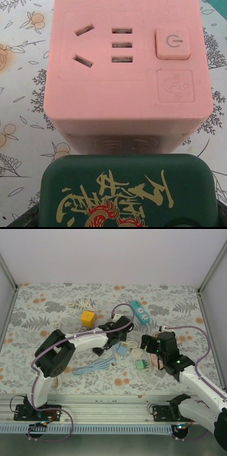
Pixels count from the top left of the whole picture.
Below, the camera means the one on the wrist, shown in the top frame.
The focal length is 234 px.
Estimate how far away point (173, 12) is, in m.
0.092
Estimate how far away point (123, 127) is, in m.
0.087
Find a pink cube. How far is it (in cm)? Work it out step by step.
Pixel: (125, 70)
Edge pixels: (47, 76), (208, 76)
Span in pixels = 208 - 47 = 161 px
True span ≈ 5.8 cm
Depth = focal length · true span / span in pixels = 234 · 5.8 / 161 = 8.4 cm
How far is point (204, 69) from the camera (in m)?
0.085
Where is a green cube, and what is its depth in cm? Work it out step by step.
Pixel: (125, 199)
Edge pixels: (40, 206), (216, 206)
Span in pixels = 216 - 40 = 176 px
True span ≈ 5.6 cm
Depth = focal length · true span / span in pixels = 234 · 5.6 / 176 = 7.4 cm
